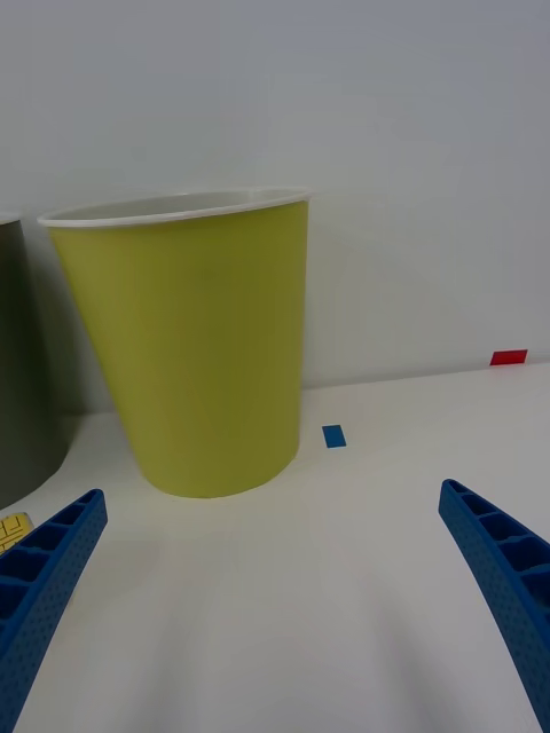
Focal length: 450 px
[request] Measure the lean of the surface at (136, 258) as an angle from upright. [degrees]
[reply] 11 degrees
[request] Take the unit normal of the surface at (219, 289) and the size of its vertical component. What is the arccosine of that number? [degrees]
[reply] 76 degrees
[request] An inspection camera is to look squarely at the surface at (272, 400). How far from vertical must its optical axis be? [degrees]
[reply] 83 degrees
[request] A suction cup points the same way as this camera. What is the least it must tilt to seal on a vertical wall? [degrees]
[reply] 25 degrees
